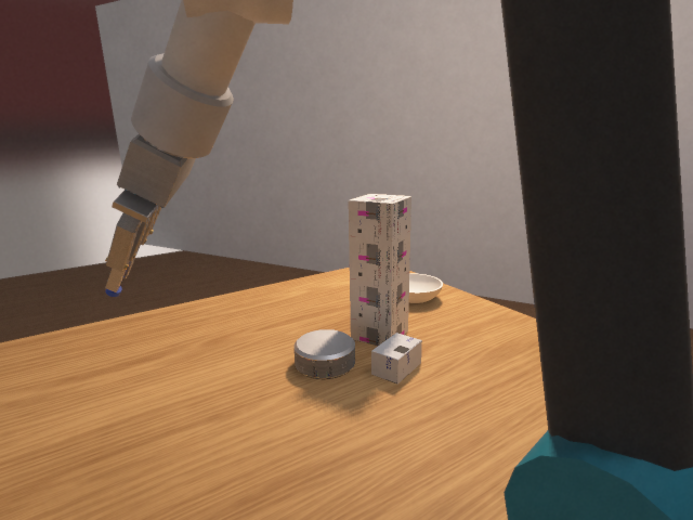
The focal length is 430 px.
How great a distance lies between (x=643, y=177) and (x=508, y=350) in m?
0.481

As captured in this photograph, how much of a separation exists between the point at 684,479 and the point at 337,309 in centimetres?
60.8

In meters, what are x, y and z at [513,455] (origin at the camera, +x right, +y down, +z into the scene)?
(0.168, 0.196, 0.433)

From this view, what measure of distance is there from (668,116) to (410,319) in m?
0.575

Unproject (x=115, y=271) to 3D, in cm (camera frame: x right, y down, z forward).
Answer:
(-19.7, 1.0, 36.8)

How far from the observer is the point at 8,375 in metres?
0.596

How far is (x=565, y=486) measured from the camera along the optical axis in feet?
0.748

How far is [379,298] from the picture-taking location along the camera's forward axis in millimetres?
632

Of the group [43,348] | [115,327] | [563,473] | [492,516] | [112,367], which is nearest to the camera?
[563,473]

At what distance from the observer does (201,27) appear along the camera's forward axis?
24.9cm

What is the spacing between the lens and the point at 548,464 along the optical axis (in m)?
0.233

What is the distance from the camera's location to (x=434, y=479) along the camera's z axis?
0.405 meters

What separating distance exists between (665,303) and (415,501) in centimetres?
27.6

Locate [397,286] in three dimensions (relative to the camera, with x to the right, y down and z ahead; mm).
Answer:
(76, 39, 638)

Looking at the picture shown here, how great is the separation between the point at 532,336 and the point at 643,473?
0.489m

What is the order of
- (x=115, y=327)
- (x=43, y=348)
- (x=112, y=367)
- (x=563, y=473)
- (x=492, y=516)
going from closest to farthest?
1. (x=563, y=473)
2. (x=492, y=516)
3. (x=112, y=367)
4. (x=43, y=348)
5. (x=115, y=327)

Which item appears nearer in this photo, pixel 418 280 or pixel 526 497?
pixel 526 497

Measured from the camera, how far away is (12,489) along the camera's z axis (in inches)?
15.89

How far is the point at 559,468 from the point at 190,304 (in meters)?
0.727

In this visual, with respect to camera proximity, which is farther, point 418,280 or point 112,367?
point 418,280

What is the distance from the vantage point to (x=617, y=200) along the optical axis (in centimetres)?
20.0

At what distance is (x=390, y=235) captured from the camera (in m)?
0.596

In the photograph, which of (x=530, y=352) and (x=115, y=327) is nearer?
(x=530, y=352)
